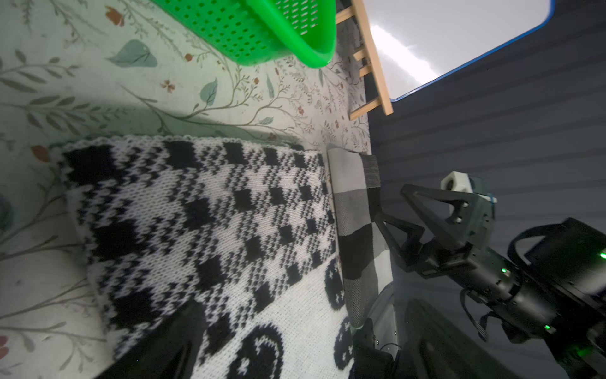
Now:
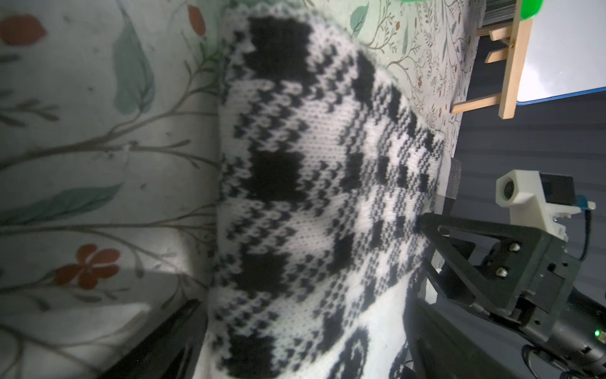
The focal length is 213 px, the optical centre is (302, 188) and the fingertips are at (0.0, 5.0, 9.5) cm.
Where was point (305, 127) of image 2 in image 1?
[128, 202]
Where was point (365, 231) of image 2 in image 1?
[234, 250]
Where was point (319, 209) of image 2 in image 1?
[166, 249]
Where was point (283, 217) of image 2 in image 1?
[133, 264]
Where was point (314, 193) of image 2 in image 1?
[156, 240]
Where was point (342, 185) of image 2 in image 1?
[187, 226]
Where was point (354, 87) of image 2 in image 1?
[169, 162]
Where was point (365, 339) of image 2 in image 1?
[274, 334]
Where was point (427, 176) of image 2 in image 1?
[308, 187]
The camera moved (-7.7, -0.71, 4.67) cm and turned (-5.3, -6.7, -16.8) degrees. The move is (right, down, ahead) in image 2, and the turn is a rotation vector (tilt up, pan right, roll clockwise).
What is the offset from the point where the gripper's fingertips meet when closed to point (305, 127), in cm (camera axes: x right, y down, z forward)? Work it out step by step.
Match in image 1: (128, 202)
Lens distortion: small
Corrected for the turn = (128, 202) rotated by (5.3, 6.7, 16.8) degrees = (170, 138)
Parallax in x = 170 − 305 = -135 px
Pixels from centre = 170 − 302 = -132 px
Depth = (focal length × move right − pixels from centre × move ahead) ÷ parallax = (213 × (-7.7) − (-132) × 4.67) ÷ (-135) = (-1640.1 − (-616.44)) ÷ (-135) = -1023.66 ÷ (-135) = 7.6 cm
Right of the camera = (x − centre x) × depth ÷ focal length = (305 − 302) × 7.6 ÷ 213 = 0.1 cm
Down from the camera = (y − centre y) × depth ÷ focal length = (127 − 188) × 7.6 ÷ 213 = -2.2 cm
Offset = (right, down, depth) − fingertips = (0.1, -2.2, 7.6) − (0.0, 5.0, 9.5) = (0.1, -7.2, -1.9) cm
Would closing now pinch that exact spot? no
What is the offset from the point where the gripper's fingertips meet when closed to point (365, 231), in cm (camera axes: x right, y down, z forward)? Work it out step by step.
Match in image 1: (234, 250)
Lens distortion: small
Corrected for the turn = (234, 250) rotated by (5.3, 6.7, 16.8) degrees = (250, 210)
Parallax in x = 250 − 365 = -115 px
Pixels from centre = 250 − 302 = -52 px
Depth = (focal length × move right − pixels from centre × move ahead) ÷ parallax = (213 × (-7.7) − (-52) × 4.67) ÷ (-115) = (-1640.1 − (-242.84)) ÷ (-115) = -1397.26 ÷ (-115) = 12.2 cm
Right of the camera ≈ 3.6 cm
Down from the camera ≈ 2.3 cm
Offset = (right, down, depth) − fingertips = (3.6, 2.3, 12.2) − (0.0, 5.0, 9.5) = (3.6, -2.7, 2.7) cm
Would closing now pinch that exact spot? no
